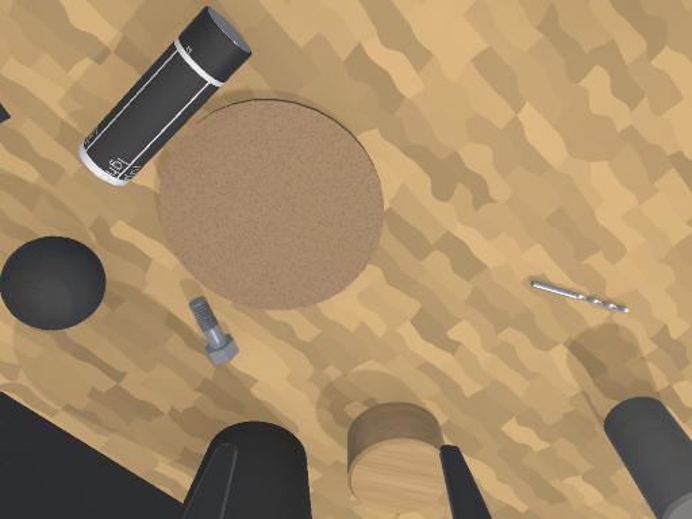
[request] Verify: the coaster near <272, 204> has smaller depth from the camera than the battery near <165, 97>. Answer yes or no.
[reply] no
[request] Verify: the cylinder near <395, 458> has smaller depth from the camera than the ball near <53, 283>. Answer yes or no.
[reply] no
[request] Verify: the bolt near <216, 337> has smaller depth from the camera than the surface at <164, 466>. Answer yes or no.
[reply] yes
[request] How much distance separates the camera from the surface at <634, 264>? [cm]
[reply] 24.3
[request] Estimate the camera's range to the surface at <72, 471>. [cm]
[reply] 116.6
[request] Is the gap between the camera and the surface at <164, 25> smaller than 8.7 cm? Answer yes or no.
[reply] no
